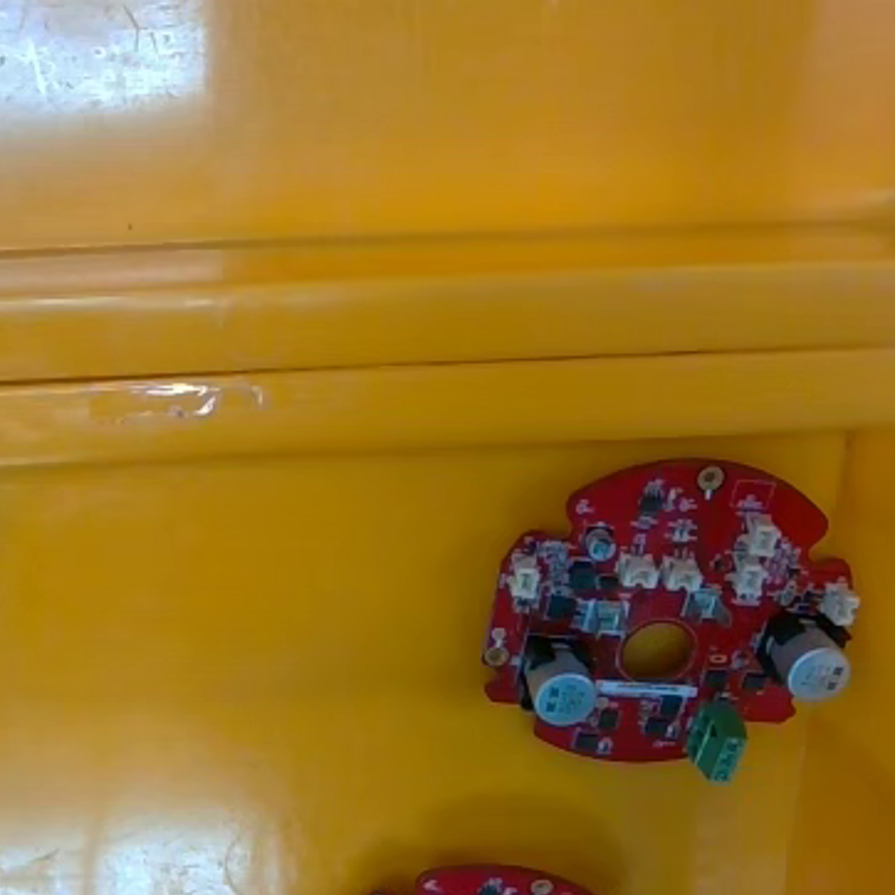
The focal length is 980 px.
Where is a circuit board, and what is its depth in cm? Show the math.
Pixel: (713, 559)
Endpoints: (492, 667), (810, 558)
Size in the image = √((810 - 492)² + (667 - 558)²) = 336 px
Actual size ≈ 8.4 cm
Distance from the camera = focal length · actual size / size in the image = 980 · 8.4 / 336 = 24.5 cm
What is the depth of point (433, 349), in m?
0.17
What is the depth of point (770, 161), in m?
0.22
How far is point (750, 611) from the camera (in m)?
0.25
